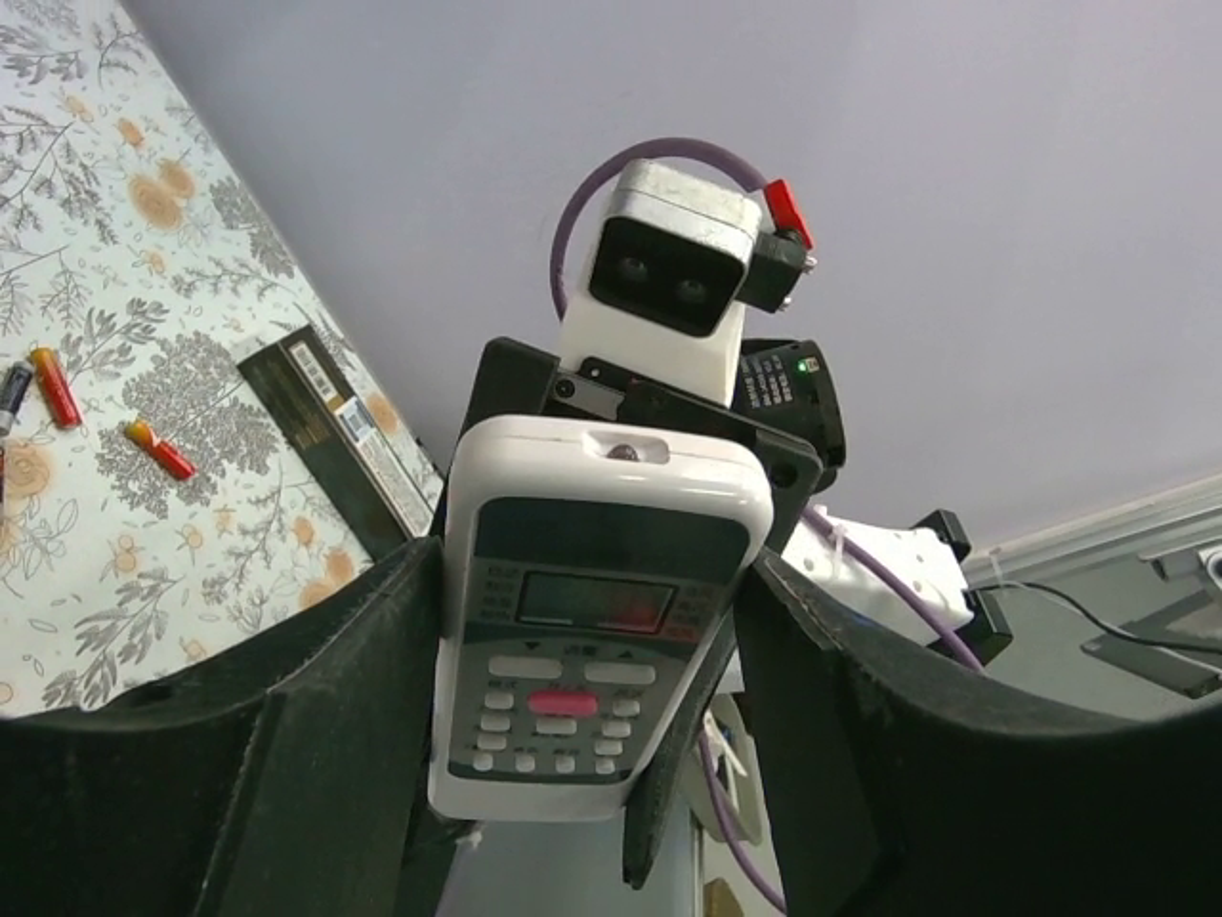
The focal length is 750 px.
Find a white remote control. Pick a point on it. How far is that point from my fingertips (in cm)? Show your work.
Where the fingertips would meet: at (589, 556), depth ~ 14.9 cm
White remote control: at (604, 539), depth ~ 12.3 cm
Forward = object depth - fingertip depth = 12.3 - 14.9 = -2.6 cm
Right of the fingertips ~ 0.3 cm
Down from the fingertips ~ -0.6 cm
Straight-line distance = sqrt(forward**2 + right**2 + down**2) = sqrt((-2.6)**2 + 0.3**2 + (-0.6)**2) = 2.7 cm
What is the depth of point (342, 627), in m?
0.095
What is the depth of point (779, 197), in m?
0.214
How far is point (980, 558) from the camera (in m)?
0.759
